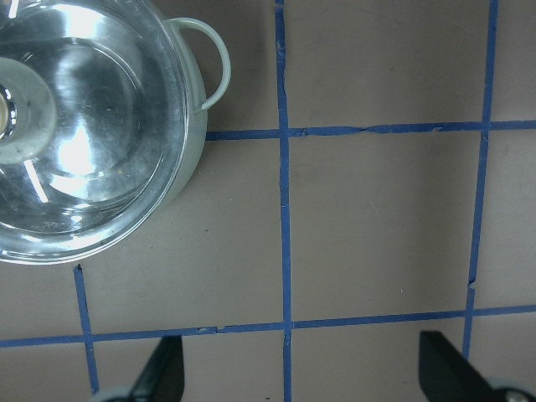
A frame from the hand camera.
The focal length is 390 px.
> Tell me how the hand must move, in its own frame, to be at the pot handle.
left by 8 cm, up by 18 cm, forward by 17 cm
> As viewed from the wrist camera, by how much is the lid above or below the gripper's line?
up by 13 cm
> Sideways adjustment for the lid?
left by 18 cm
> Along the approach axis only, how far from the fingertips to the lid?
approx. 23 cm
